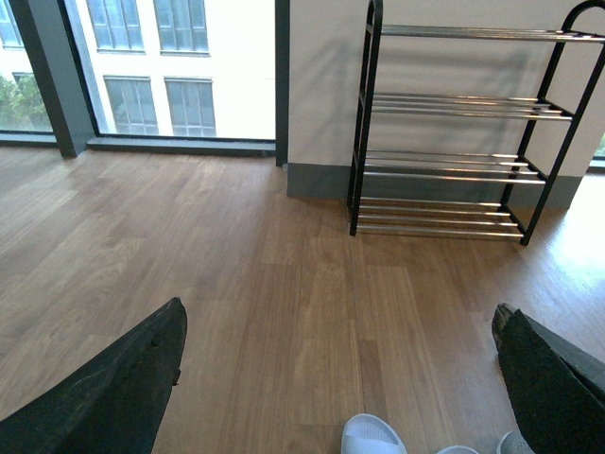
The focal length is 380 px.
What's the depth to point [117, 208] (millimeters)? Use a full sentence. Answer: From the lens, point [117, 208] is about 1176 mm away.
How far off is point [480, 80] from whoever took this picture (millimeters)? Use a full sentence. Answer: Seen from the camera, point [480, 80] lies at a depth of 982 mm.
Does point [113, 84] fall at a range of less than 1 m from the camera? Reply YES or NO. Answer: NO
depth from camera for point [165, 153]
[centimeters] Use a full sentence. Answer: From the lens, point [165, 153] is about 156.8 cm away.
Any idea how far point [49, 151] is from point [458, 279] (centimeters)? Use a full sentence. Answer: The direct distance between point [49, 151] and point [458, 279] works out to 168.2 cm.
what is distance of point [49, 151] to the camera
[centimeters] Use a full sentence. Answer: Looking through the camera, point [49, 151] is about 160.5 cm away.
